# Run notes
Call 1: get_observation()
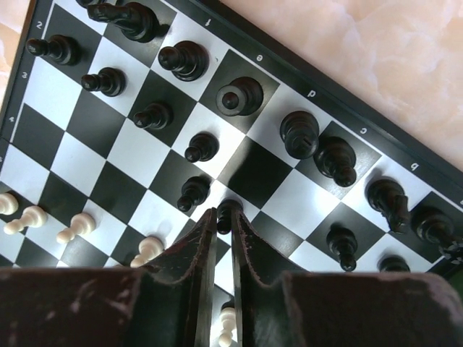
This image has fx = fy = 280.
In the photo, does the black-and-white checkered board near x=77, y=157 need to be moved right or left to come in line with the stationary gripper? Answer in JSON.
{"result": "right"}
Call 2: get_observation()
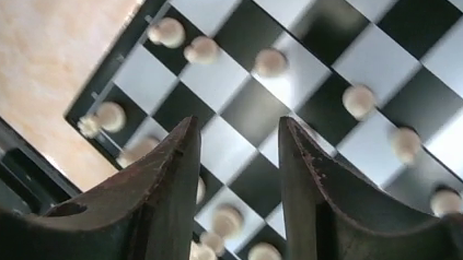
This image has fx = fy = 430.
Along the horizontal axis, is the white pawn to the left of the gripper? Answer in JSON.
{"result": true}
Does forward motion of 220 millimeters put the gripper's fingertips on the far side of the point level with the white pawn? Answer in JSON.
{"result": true}
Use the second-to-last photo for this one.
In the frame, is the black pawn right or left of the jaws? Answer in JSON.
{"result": "left"}
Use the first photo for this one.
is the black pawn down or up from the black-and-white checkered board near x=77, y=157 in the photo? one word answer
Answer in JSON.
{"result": "up"}
